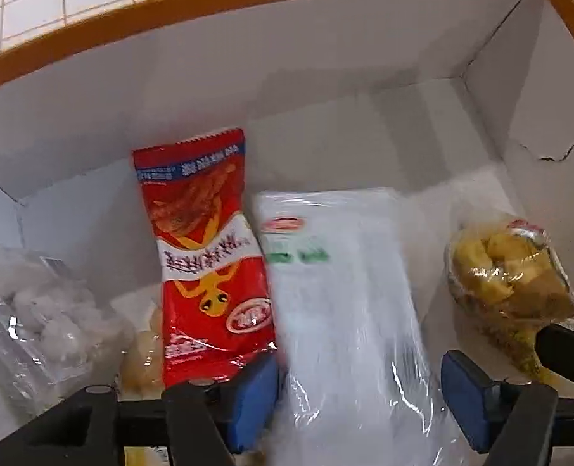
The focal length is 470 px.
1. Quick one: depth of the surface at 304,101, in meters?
Roughly 0.265m.
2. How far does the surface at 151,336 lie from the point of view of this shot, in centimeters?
Looks like 20.2cm.
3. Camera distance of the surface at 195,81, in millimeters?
I'd estimate 208mm.
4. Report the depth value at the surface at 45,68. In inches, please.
6.1in, roughly.
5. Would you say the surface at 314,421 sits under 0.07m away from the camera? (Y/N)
N.
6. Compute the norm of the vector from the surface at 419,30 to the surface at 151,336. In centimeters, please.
Close to 20.1cm.
